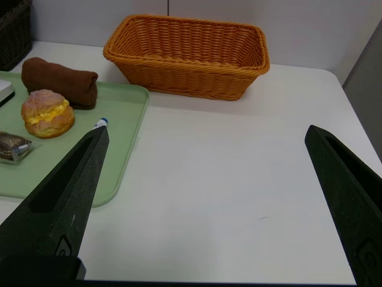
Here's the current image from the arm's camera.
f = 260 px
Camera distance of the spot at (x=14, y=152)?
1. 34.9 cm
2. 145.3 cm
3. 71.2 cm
1. 34.9 cm
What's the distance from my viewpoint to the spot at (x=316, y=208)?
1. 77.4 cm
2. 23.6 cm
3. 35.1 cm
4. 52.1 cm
3. 35.1 cm
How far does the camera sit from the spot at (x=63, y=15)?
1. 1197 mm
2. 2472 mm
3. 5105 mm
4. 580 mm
4. 580 mm
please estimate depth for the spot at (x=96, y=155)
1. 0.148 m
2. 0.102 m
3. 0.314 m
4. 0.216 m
2. 0.102 m
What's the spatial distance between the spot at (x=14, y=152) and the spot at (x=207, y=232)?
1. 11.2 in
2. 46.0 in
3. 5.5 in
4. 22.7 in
1. 11.2 in
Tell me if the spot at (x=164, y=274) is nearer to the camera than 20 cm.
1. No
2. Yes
1. No
